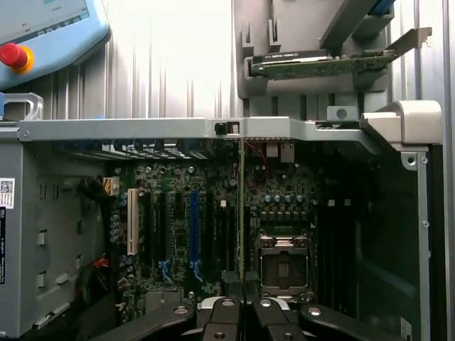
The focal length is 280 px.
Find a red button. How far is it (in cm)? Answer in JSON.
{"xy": [13, 56], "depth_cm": 34.7}
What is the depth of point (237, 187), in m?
0.367
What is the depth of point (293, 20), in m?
0.387
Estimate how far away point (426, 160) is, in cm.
21.7
